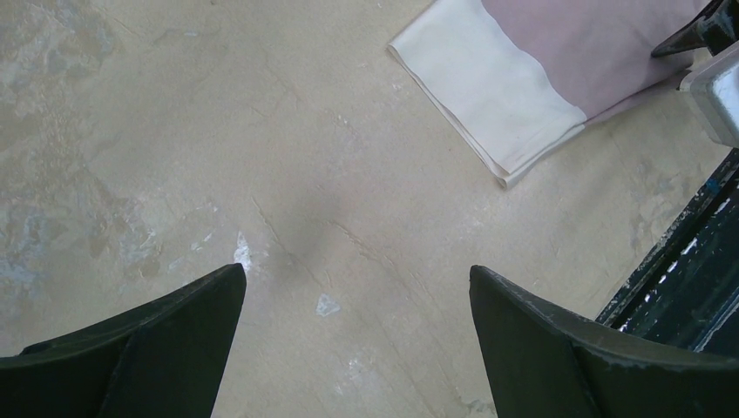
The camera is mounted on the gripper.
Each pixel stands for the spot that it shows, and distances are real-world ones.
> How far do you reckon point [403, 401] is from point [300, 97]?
24.3 cm
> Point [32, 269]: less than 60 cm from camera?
yes
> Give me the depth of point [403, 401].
29.0 cm
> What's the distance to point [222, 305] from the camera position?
12.7 cm
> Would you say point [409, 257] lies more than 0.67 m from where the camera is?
no
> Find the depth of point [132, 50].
25.5 cm
